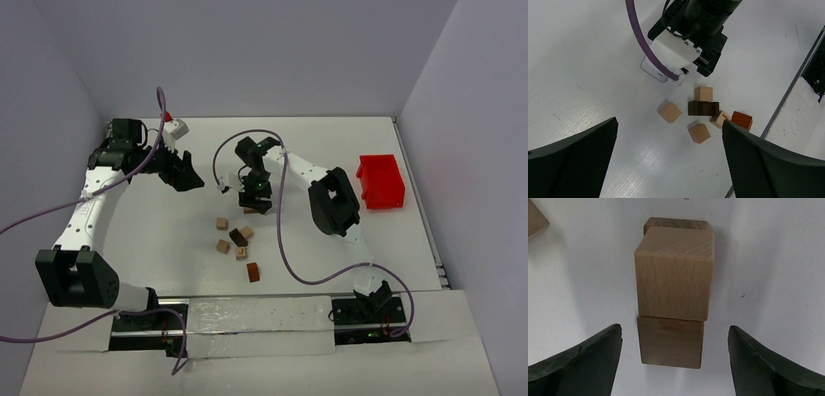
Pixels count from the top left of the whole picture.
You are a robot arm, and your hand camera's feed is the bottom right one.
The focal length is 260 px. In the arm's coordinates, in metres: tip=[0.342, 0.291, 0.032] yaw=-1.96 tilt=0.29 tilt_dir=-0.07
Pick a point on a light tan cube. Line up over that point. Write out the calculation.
Light tan cube: pixel (675, 277)
Spot straight below the gripper: (674, 329)
Offset right in the image ≈ 0.004 m
Offset up in the image ≈ 0.050 m
Image right, in the arm's axes = (cos(yaw), sin(yaw)) = (cos(-1.96), sin(-1.96)) = (-0.379, -0.925)
Image up, in the arm's axes = (-sin(yaw), cos(yaw)) = (0.925, -0.379)
Move = offset right × image right + offset up × image up = 0.004 × (-0.379, -0.925) + 0.050 × (0.925, -0.379) = (0.045, -0.023) m
Target = tip + move = (0.342, 0.291) + (0.045, -0.023) = (0.387, 0.268) m
Length of the move = √(0.045² + (-0.023)²) = 0.051 m
Already lined up (within 0.02 m)? 0.051 ≥ 0.02, so no
